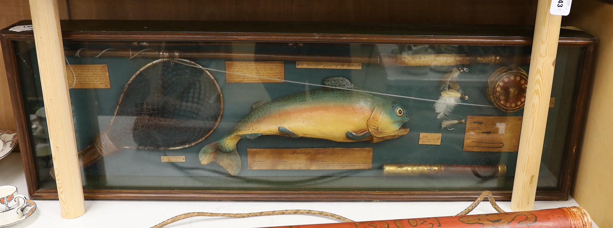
distance between the handwritten label card at (310,159) and the fishing reel at (507,88) (inches) = 14.5
real distance the rainbow trout model at (313,121) to the fishing line at (329,86) (inches) = 2.7
the rainbow trout model depth value (inches) = 45.6
the handwritten label card at (310,159) depth estimate (inches) = 47.4
the fishing reel range from camera (inches) = 45.5
the fishing line at (329,86) camera distance (inches) = 45.0
the fishing rod at (288,56) distance to camera (inches) = 44.1
